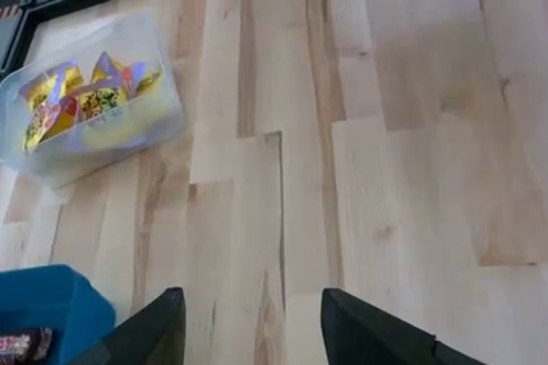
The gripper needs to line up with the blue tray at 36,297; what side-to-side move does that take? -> left 0.169 meters
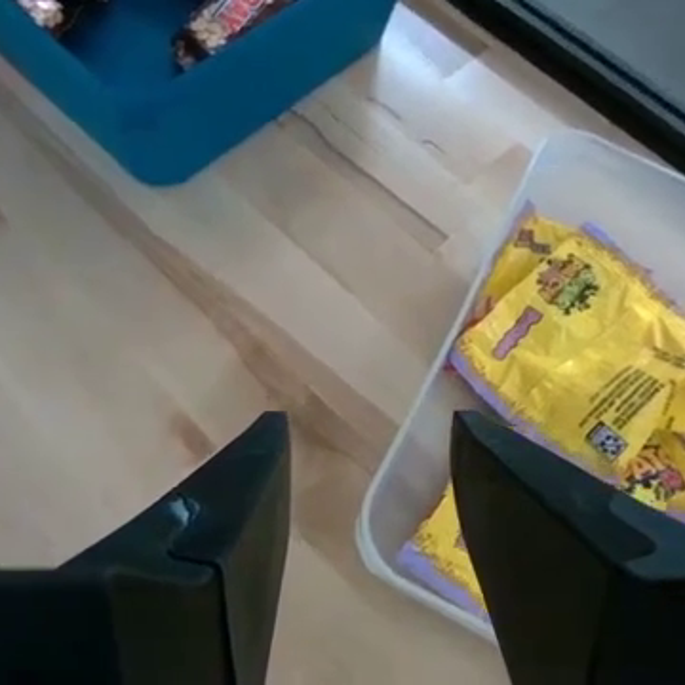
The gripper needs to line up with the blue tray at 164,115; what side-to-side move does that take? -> left 0.075 meters
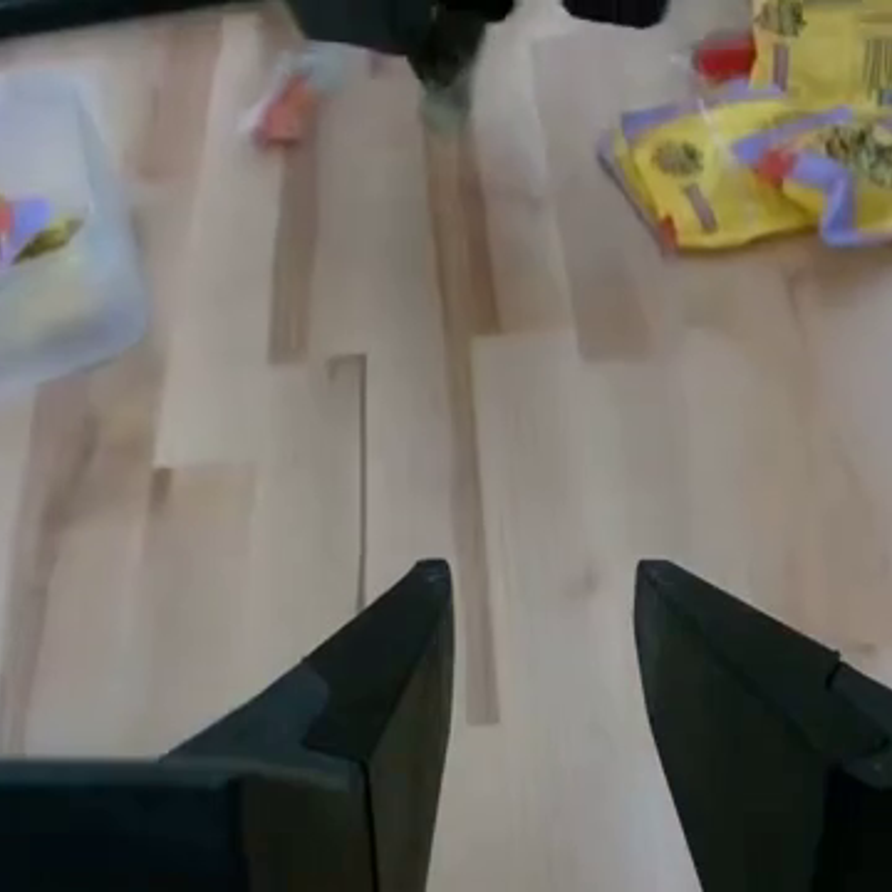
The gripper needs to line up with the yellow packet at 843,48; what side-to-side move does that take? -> right 0.163 meters
